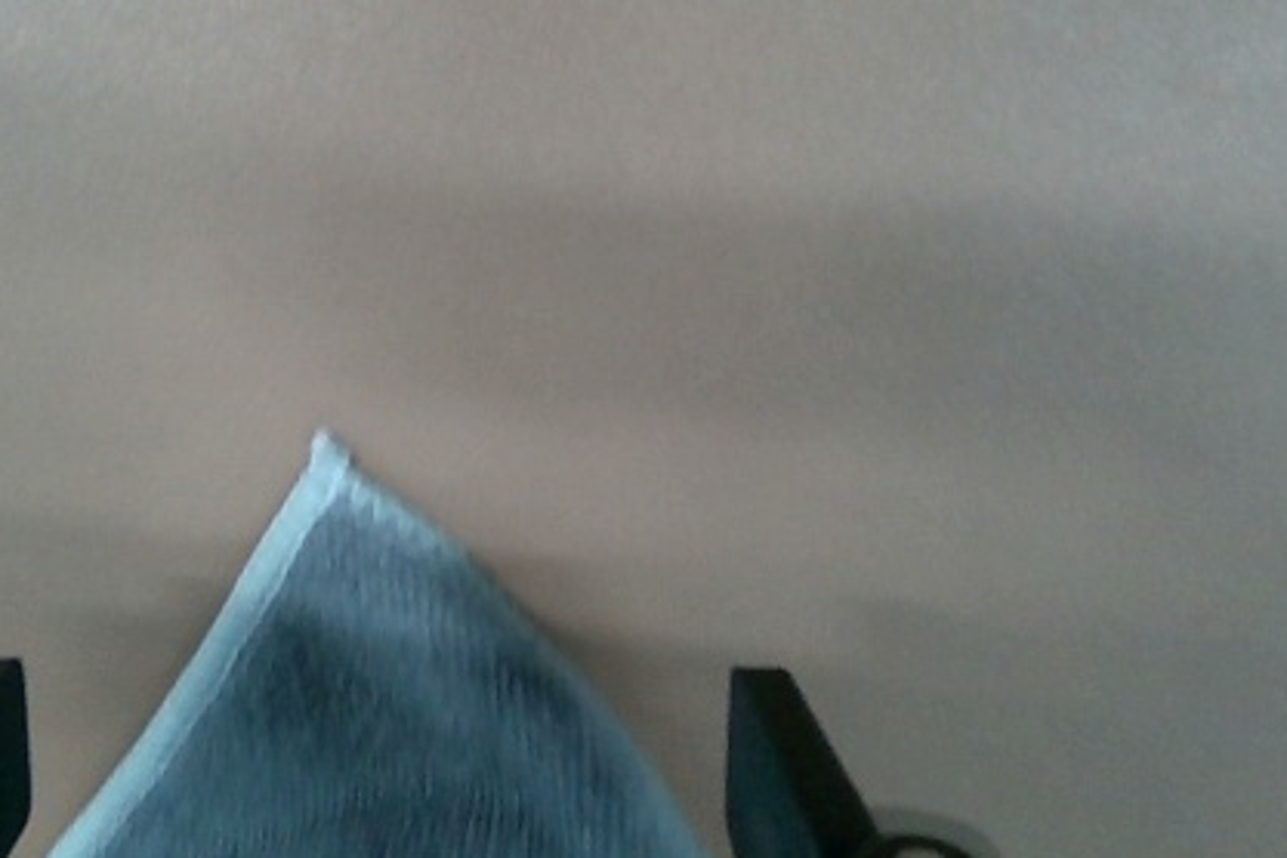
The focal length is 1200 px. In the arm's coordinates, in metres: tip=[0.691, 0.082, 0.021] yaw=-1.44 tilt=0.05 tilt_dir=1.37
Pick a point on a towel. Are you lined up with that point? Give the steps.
Towel: at (374, 797)
Where the gripper would land: (399, 647)
Error right in the picture ≈ -0.004 m
Error up in the picture ≈ -0.022 m
Picture right, in the arm's axes = (cos(yaw), sin(yaw)) = (cos(-1.44), sin(-1.44)) = (0.130, -0.991)
Picture up, in the arm's axes = (-sin(yaw), cos(yaw)) = (0.991, 0.130)
Move = error right · picture right + error up · picture up = -0.004 · (0.130, -0.991) + (-0.022) · (0.991, 0.130) = (-0.022, 0.001) m
New position = tip + move = (0.691, 0.082) + (-0.022, 0.001) = (0.669, 0.083) m
Length of the move = √((-0.022)² + 0.001²) = 0.022 m
Lined up (within 0.02 m)? 0.022 ≥ 0.02, so no
